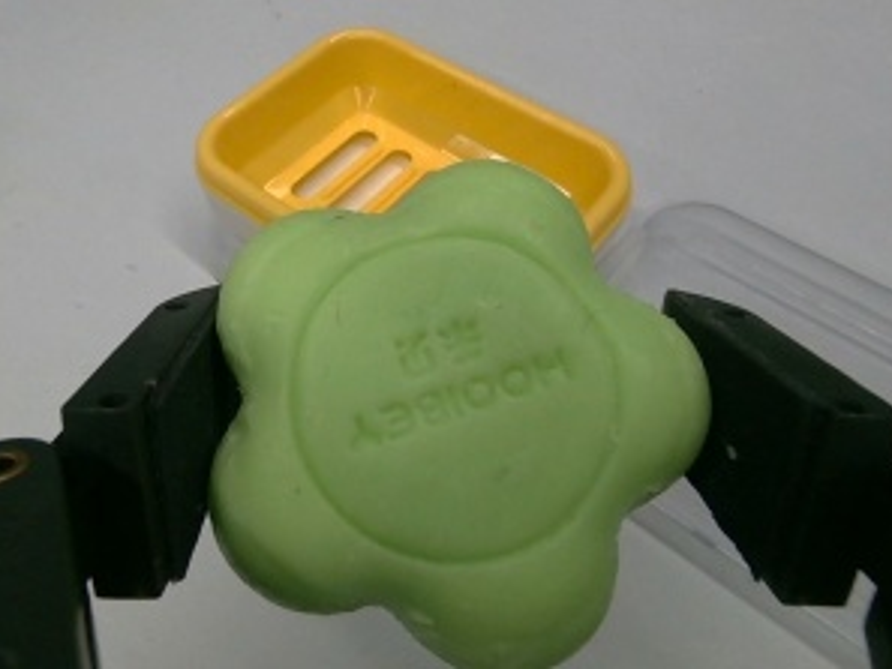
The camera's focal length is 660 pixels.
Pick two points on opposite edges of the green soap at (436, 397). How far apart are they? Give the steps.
Physical size ≈ 5.5 cm
Edges: (221, 324), (672, 479)
Size in the image = √((672 - 221)² + (479 - 324)²) = 477 px
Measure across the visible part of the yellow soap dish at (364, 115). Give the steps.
Physical size ≈ 13.4 cm
Edges: (216, 120), (617, 148)
Size in the image = √((617 - 216)² + (148 - 120)²) = 402 px
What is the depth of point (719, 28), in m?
0.299
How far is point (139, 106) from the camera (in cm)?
28.6
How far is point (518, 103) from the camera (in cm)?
22.3
